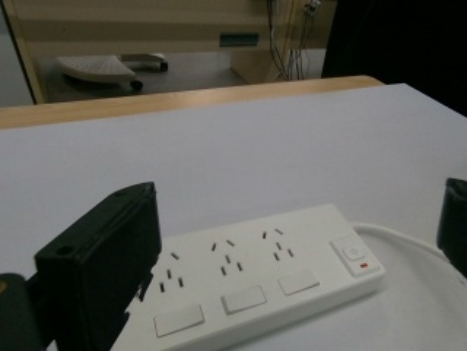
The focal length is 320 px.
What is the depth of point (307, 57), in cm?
172.6
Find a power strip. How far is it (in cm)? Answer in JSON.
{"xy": [251, 274], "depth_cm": 23.6}
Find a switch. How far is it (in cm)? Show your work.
Pixel: (174, 321)
Edges: (156, 327), (201, 312)
Size in the image = sqrt((201 - 156)^2 + (327 - 312)^2) = 47 px
Real size ≈ 2.9 cm
Distance from the camera = focal length * real size / size in the image = 320 * 2.9 / 47 = 19.7 cm
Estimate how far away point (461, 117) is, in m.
0.600
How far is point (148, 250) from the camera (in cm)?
8.3
